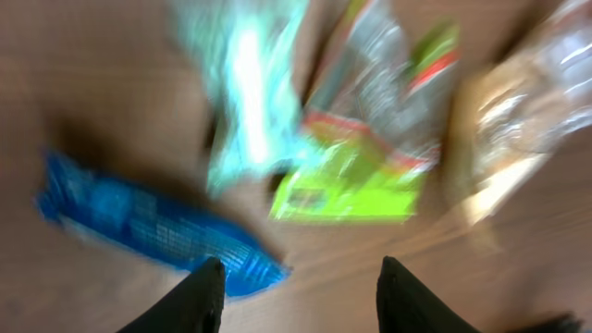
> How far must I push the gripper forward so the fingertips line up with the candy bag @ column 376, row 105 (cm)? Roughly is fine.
Around 13 cm to go.
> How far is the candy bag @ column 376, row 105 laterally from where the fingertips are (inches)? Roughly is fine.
I'd say 2 in to the right.
